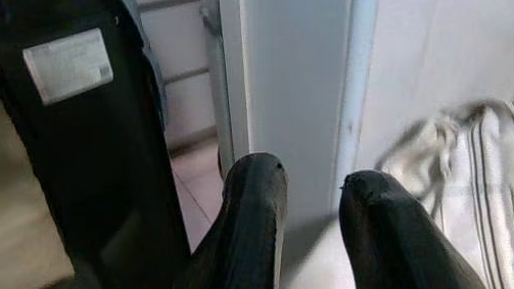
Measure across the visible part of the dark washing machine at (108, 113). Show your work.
Real size ≈ 13.7 cm
Edge pixels: (20, 134), (163, 100)
Size in the image = √((163 − 20)² + (134 − 100)²) = 147 px
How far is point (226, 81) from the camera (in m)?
0.38
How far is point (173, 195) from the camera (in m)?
0.49
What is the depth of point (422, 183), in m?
0.29
